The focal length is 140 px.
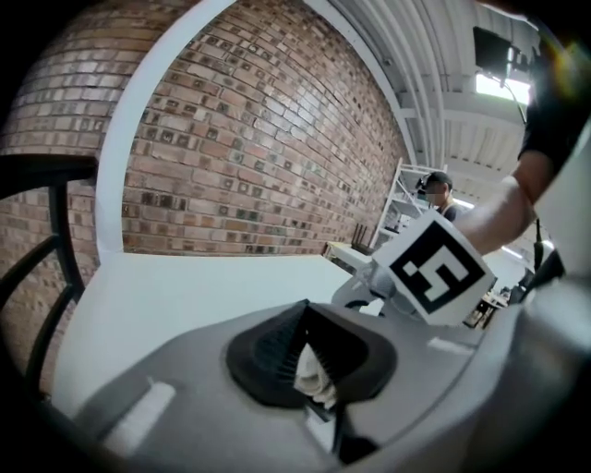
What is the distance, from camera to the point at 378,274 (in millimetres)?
112

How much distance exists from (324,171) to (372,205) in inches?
35.54

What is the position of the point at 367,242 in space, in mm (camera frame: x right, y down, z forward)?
(908, 96, 1717)

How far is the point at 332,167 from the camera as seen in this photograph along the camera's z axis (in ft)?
2.983

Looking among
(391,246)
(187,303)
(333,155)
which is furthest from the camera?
(333,155)

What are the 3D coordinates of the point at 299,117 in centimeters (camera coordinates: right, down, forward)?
(0.9, -64.9, 63.3)

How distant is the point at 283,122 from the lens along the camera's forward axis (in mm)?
596

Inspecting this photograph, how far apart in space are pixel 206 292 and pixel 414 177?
91.05 inches

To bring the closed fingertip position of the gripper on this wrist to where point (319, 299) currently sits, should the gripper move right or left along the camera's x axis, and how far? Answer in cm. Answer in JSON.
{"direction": "right", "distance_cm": 4.8}

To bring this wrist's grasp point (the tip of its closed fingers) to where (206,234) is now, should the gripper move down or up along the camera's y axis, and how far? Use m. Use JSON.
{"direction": "up", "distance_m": 0.058}

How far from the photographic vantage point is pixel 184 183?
447 millimetres

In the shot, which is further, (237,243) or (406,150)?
(406,150)

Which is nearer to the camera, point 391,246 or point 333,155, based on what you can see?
point 391,246

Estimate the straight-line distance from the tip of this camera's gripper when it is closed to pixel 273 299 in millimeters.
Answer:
220

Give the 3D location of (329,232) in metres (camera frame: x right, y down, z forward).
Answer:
(0.260, -0.024, 1.141)

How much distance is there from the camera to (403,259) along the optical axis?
0.090 m

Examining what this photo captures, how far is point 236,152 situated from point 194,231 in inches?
15.56

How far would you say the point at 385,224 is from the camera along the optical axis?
1.765 meters

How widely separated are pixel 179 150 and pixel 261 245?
23.78 inches

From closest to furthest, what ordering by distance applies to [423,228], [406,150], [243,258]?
[423,228], [243,258], [406,150]

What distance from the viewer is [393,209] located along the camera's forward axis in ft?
6.075

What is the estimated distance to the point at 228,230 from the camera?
63.3 cm

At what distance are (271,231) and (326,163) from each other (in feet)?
1.881

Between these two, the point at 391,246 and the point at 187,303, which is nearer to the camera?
the point at 391,246

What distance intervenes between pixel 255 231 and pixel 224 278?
43.7 cm

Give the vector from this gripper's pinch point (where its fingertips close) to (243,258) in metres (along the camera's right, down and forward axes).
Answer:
(-0.189, 0.023, 0.330)

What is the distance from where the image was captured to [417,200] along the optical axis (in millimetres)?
1385
